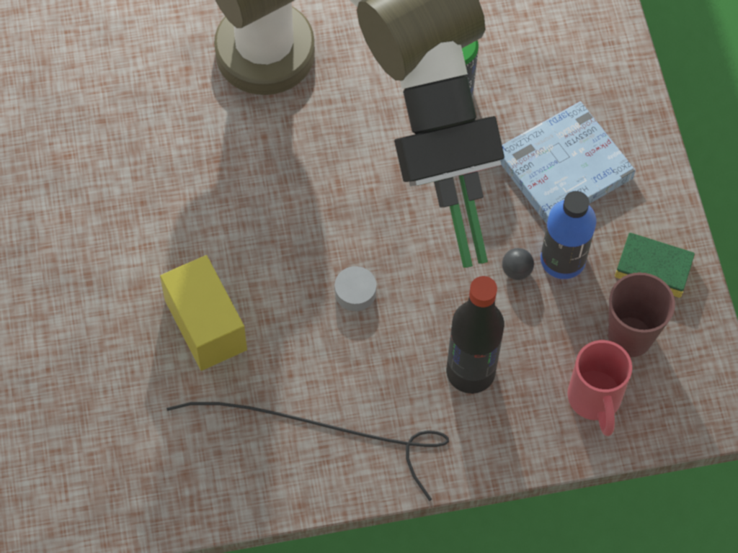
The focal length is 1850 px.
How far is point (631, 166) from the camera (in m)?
2.333
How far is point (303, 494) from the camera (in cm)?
216.1
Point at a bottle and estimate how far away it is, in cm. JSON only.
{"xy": [476, 339], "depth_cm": 208.6}
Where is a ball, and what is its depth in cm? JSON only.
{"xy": [517, 263], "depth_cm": 225.3}
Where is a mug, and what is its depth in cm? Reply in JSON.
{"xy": [599, 382], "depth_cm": 222.3}
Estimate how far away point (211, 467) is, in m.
2.174
